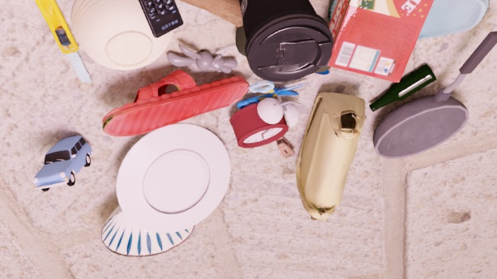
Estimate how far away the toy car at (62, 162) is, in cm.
118.6
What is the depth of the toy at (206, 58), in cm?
115.0
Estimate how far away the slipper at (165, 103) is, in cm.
116.8
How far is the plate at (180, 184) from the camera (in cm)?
129.0
